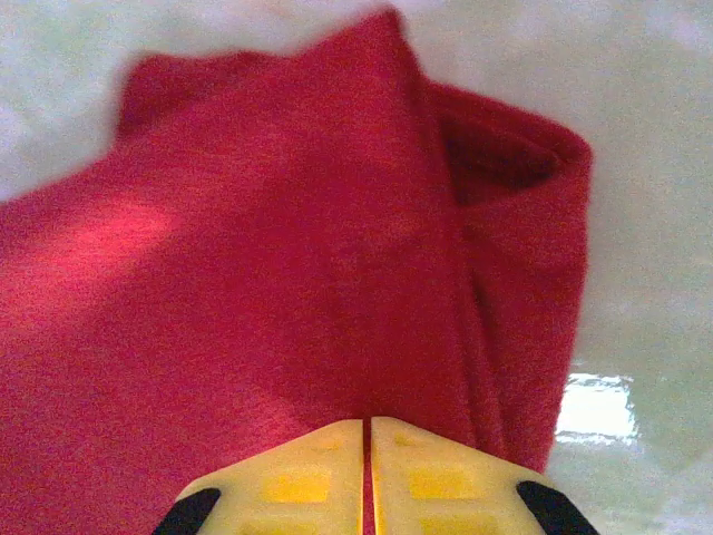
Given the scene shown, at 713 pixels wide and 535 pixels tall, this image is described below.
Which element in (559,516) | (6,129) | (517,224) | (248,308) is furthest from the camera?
(6,129)

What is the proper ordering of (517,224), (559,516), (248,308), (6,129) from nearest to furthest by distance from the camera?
(559,516)
(517,224)
(248,308)
(6,129)

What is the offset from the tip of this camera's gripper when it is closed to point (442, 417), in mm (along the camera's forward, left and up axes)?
(1, -16, 4)

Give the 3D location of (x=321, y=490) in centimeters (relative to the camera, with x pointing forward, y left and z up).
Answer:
(7.3, 0.6, -3.7)

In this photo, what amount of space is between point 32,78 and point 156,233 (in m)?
0.064

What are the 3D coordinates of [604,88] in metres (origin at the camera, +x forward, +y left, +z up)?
(0.072, -0.041, 0.030)

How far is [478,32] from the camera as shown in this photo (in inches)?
3.01

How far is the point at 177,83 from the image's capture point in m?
0.098

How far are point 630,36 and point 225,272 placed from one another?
0.301 feet

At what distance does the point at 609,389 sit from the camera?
0.090m

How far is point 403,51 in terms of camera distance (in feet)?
0.258

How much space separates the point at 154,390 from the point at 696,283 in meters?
0.130

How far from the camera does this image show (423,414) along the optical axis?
0.312ft

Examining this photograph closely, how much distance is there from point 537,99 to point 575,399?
0.063 meters

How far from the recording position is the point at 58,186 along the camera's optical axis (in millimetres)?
107

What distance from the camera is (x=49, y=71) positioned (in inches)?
4.62

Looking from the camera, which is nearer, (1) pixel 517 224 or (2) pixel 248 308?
(1) pixel 517 224

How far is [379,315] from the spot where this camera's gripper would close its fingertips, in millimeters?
26

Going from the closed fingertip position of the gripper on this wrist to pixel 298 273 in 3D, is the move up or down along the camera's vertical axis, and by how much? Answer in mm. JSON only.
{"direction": "up", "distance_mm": 35}

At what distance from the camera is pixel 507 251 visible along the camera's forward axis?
8.3cm

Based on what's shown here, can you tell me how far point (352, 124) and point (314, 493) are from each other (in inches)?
2.62

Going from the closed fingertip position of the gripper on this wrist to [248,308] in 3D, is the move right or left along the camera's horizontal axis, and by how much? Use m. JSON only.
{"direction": "left", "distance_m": 0.029}

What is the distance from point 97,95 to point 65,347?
0.071 meters

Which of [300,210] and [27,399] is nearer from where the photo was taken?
[300,210]

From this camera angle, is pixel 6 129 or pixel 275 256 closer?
pixel 275 256

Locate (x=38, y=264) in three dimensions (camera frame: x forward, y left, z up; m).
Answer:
(0.116, 0.087, 0.001)

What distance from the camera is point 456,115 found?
0.265 ft
